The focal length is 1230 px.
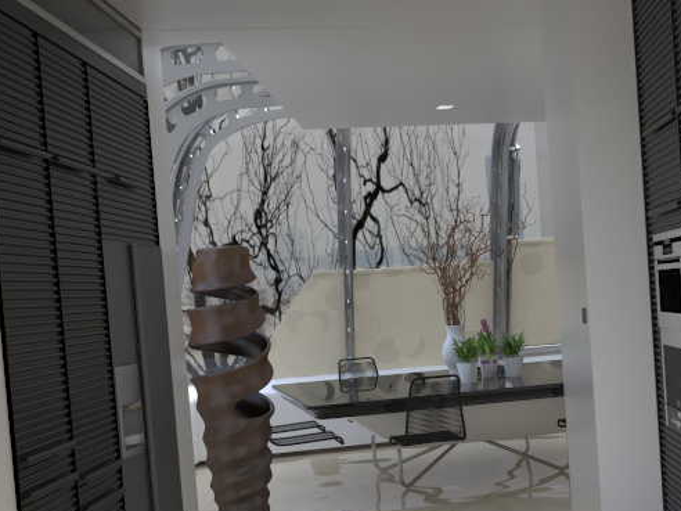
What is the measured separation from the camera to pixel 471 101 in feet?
31.1

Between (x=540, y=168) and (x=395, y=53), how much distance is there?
507 centimetres

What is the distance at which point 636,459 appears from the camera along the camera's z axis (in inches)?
207

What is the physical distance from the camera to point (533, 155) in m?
12.1

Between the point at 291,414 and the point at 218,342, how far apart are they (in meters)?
4.58

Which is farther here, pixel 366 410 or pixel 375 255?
pixel 375 255

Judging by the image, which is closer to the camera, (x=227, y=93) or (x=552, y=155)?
(x=552, y=155)

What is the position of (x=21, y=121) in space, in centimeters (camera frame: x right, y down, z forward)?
(-113, -47, 460)

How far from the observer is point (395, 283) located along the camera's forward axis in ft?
39.9

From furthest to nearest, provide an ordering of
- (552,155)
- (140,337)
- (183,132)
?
(183,132), (552,155), (140,337)

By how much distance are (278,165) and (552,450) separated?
370cm

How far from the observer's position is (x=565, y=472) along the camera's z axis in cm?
929

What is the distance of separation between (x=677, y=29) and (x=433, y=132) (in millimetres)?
7385

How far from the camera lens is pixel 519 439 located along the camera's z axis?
1155 centimetres

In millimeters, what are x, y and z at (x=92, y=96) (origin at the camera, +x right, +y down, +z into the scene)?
(-1055, -675, 5500)

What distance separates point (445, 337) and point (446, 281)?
2.81 metres

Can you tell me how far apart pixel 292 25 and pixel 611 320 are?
7.87 feet

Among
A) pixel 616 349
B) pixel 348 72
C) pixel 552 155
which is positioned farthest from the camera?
pixel 348 72

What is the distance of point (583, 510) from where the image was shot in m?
6.08

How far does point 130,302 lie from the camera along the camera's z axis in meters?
5.77

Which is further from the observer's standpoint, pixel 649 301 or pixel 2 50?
pixel 649 301

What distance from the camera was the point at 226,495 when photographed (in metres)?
7.26

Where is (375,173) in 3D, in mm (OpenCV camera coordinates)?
(346, -780, 11923)
